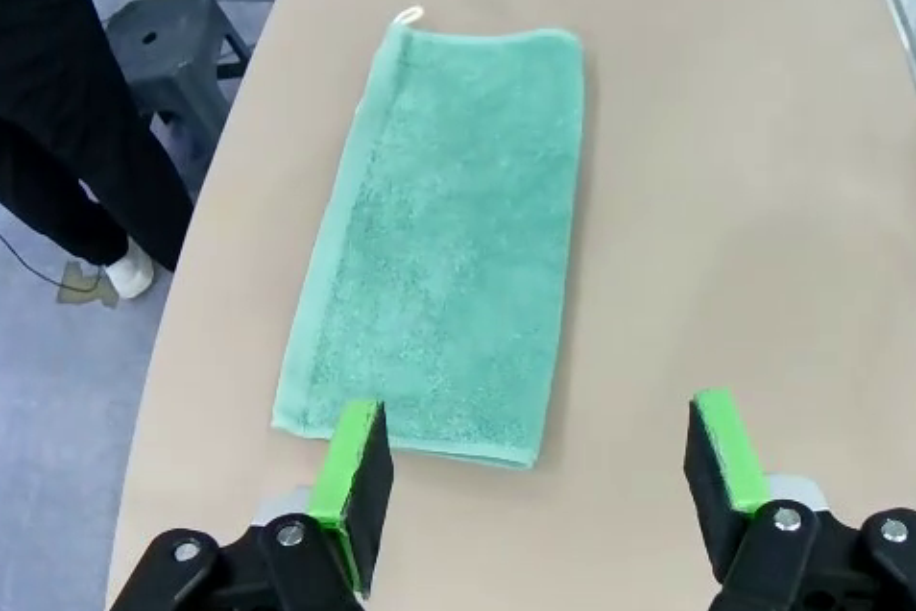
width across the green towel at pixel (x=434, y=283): 18.0 centimetres
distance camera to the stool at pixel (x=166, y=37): 124.2 centimetres
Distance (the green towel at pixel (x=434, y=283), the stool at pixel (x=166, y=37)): 112.6 centimetres
